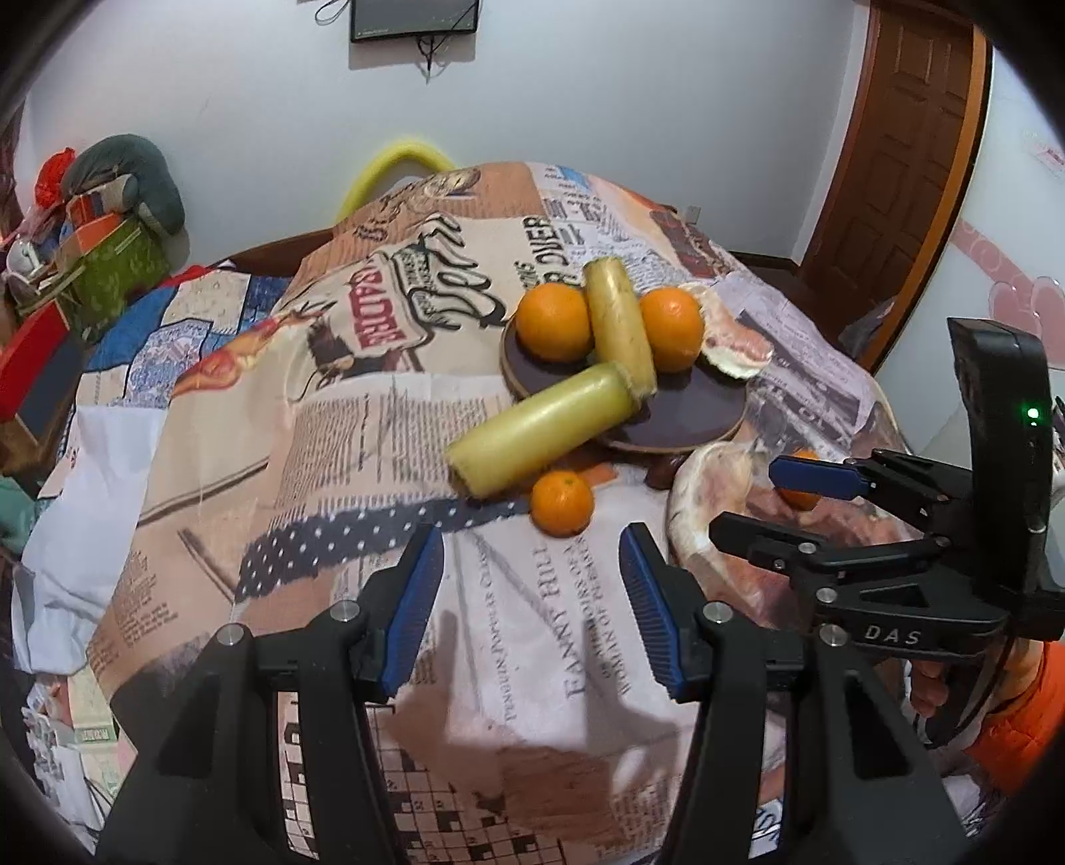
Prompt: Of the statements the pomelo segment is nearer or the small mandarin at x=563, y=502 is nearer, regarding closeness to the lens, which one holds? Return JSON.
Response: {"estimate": "the small mandarin is nearer"}

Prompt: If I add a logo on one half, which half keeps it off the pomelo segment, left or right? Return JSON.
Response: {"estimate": "left"}

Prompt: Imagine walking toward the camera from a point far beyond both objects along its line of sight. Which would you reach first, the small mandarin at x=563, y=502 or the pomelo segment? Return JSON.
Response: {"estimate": "the pomelo segment"}

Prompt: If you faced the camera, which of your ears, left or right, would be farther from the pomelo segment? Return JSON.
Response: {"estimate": "right"}

